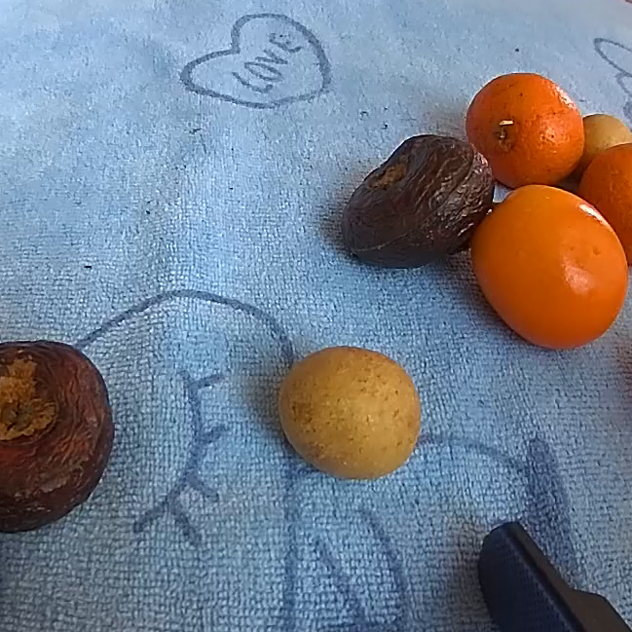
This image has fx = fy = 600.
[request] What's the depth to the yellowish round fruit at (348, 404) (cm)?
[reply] Roughly 10.7 cm from the viewpoint.
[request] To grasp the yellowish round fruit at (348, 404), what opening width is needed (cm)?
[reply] Probably around 2.7 cm.
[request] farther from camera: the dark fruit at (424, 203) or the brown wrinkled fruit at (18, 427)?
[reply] The dark fruit is the farther one.
